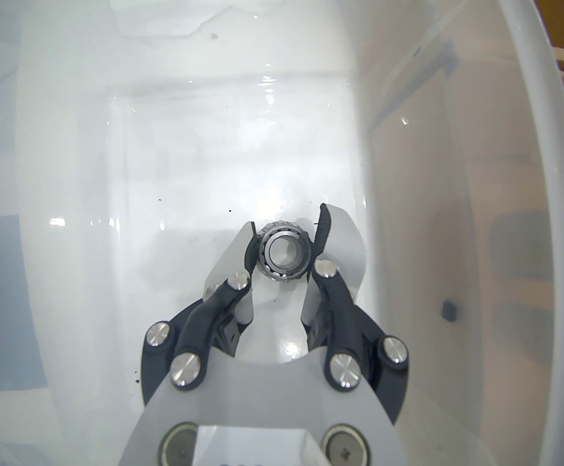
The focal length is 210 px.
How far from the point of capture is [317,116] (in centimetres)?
14.4

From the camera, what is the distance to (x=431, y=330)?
0.102 metres

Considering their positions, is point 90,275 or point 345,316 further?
point 90,275

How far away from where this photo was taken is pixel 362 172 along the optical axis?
143 mm

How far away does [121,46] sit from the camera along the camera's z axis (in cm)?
10.7

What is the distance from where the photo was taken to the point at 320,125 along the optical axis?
14.4cm

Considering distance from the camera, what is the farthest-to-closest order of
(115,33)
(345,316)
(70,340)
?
(70,340), (115,33), (345,316)

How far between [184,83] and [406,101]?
5.42 inches

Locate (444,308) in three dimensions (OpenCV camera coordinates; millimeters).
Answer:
(79, 39, 93)

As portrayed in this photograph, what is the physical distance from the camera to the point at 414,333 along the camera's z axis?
11.3cm

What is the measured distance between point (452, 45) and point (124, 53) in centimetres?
16.2

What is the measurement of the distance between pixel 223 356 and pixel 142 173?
0.413ft

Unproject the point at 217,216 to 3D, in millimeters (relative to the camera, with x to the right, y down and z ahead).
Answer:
(-38, -6, 138)

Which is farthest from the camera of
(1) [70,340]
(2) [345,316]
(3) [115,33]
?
(1) [70,340]

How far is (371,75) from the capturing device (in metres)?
0.128

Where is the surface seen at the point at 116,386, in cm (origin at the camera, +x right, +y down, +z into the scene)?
(-10.3, 10.4, 12.8)

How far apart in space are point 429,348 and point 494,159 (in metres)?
0.094

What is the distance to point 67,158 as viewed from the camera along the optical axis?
0.423 ft

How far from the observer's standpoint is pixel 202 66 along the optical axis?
0.129 m

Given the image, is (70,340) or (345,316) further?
(70,340)

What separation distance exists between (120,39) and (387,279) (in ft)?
0.678

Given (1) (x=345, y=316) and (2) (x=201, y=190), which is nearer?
(1) (x=345, y=316)

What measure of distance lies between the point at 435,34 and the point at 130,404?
0.855 ft
